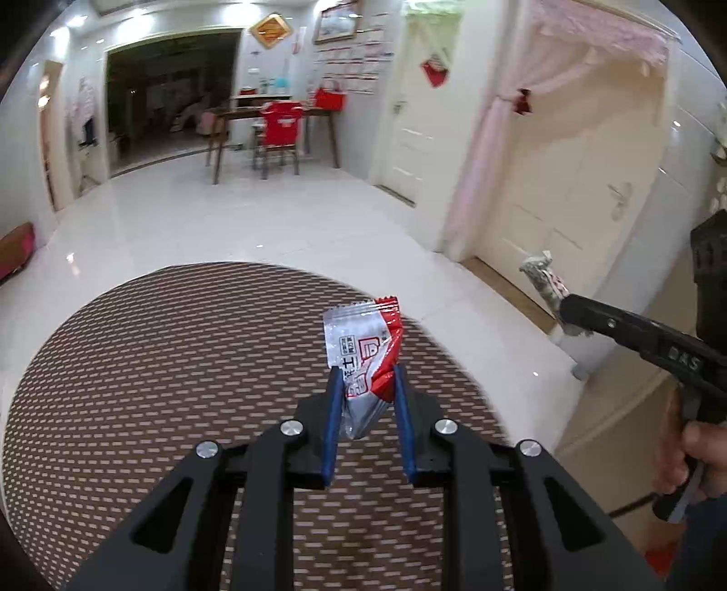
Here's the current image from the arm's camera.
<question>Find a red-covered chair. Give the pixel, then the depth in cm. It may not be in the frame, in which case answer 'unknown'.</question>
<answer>[282, 132], 226 centimetres</answer>
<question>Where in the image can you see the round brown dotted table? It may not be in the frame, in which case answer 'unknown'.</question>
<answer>[159, 364]</answer>
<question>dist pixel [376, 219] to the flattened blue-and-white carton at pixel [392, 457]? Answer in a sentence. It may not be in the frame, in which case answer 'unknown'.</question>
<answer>unknown</answer>
